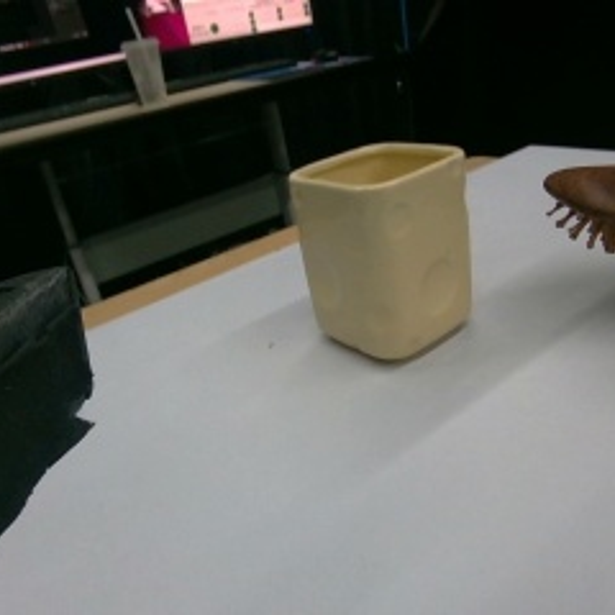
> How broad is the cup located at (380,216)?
Maybe 3.9 inches.
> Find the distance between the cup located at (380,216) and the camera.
11.2 inches, roughly.
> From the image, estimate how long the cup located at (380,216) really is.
I make the cup located at (380,216) about 5.5 inches.
